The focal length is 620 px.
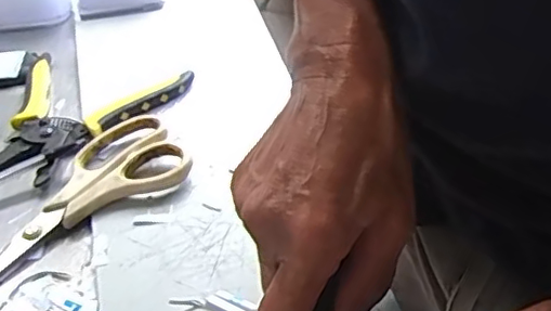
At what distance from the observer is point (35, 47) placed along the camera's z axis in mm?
580

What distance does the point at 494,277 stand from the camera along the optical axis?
1.297 feet

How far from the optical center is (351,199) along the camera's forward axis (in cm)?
26.2

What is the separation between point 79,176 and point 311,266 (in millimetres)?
223

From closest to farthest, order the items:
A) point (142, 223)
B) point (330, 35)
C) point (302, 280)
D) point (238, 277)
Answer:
1. point (302, 280)
2. point (330, 35)
3. point (238, 277)
4. point (142, 223)

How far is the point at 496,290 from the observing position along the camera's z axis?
392 millimetres

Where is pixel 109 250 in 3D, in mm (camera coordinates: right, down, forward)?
(-98, 57, 385)

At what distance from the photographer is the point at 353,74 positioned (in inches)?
11.05

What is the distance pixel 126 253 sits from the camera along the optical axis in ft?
1.25

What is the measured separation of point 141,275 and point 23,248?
0.250 feet

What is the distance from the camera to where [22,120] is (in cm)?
48.7

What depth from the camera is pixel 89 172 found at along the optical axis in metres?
0.43

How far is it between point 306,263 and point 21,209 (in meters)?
0.25

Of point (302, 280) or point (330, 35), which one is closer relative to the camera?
point (302, 280)

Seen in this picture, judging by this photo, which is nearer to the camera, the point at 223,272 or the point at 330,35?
the point at 330,35

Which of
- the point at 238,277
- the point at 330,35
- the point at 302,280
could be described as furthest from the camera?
the point at 238,277

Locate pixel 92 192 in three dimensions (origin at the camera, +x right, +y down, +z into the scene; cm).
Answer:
(-11.6, 2.3, 41.3)

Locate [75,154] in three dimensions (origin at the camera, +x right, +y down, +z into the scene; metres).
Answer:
(-0.140, -0.001, 0.454)

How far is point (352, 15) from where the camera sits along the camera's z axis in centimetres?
29.3

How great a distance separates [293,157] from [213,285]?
12.1 centimetres

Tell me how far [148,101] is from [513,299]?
304mm
